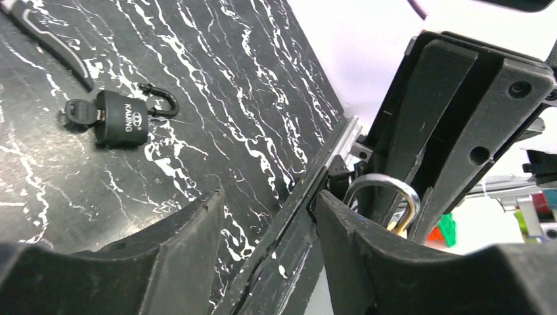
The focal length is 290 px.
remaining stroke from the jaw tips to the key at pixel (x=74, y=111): 13.5 cm.
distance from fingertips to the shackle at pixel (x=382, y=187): 5.9 cm.
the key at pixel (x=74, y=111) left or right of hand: Left.
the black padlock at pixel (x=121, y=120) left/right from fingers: 16.0 cm to the left.
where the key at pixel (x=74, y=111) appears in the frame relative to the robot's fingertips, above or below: Above.
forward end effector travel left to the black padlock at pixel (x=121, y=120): 14.4 cm.
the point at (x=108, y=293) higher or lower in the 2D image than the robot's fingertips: Lower.
